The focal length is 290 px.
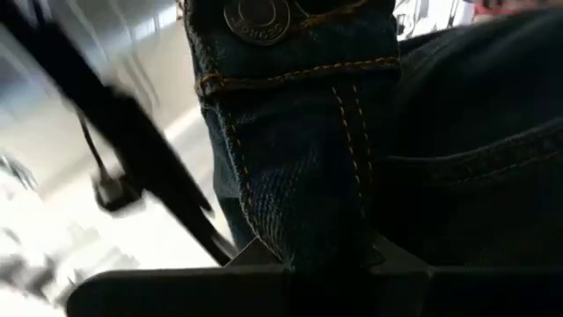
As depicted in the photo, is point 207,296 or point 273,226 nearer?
point 207,296

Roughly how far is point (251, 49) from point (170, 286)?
0.060 m

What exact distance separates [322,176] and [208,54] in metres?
0.043

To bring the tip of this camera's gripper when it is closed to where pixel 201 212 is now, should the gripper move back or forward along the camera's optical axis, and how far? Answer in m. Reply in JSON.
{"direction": "forward", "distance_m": 0.384}

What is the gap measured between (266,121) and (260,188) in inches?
0.67

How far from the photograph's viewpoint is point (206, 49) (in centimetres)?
7.4

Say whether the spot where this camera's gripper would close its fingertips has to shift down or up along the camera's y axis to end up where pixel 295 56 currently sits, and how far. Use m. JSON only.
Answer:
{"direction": "up", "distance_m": 0.047}

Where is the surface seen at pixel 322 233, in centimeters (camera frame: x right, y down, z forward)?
(0.9, 1.7, 6.6)

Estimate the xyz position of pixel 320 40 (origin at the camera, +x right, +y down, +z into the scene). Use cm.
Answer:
(1.0, -3.2, 7.6)

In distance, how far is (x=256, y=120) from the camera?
7.3cm

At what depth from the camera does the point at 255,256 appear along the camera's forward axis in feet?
0.205

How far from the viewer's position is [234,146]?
0.073 metres

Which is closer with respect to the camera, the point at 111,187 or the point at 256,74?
the point at 256,74

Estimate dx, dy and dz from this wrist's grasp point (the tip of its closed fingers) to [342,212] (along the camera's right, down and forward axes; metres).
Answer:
(0.004, -0.007, -0.042)

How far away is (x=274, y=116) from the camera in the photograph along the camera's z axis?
73mm

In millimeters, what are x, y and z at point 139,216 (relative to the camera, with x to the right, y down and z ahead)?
(-745, 281, 1459)

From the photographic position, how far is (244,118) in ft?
0.241

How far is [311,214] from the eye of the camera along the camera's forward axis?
6.7 centimetres

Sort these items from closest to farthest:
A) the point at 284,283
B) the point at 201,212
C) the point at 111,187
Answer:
the point at 284,283
the point at 111,187
the point at 201,212

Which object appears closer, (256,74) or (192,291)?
(192,291)

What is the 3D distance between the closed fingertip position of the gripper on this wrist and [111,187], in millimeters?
340

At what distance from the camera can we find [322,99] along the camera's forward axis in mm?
74

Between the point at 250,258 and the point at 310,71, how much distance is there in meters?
0.048

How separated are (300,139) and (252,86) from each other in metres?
0.019

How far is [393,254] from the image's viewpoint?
0.063 meters

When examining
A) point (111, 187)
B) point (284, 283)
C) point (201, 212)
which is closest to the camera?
point (284, 283)
